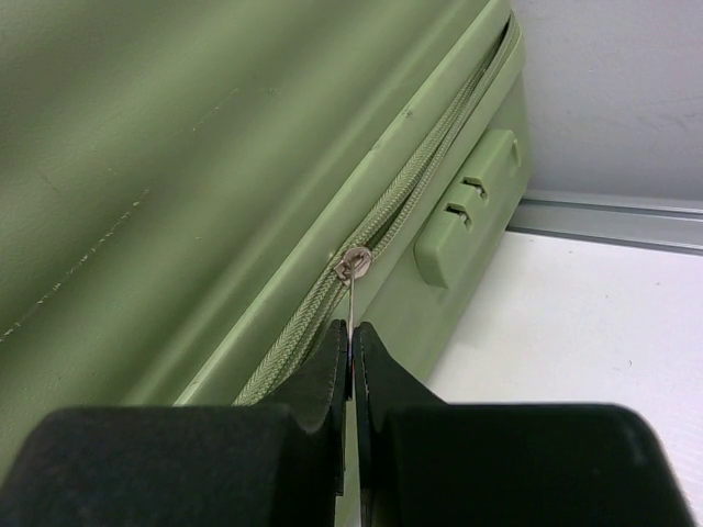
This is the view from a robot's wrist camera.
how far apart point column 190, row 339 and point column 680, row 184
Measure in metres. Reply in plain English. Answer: The real-world distance between point column 190, row 339 and point column 680, row 184 is approximately 0.316 metres.
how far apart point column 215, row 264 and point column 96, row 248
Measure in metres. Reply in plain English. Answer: The real-world distance between point column 215, row 264 and point column 96, row 248 is approximately 0.034 metres.
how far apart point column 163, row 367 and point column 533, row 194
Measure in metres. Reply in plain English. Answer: The real-world distance between point column 163, row 367 and point column 533, row 194 is approximately 0.305 metres.
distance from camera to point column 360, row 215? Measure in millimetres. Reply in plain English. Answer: The depth of point column 360, row 215 is 170 millimetres.
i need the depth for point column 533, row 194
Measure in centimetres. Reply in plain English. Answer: The camera is separated from point column 533, row 194 by 34.5 centimetres.
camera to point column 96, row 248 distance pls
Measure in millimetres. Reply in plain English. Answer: Point column 96, row 248 appears at a camera distance of 121 millimetres.
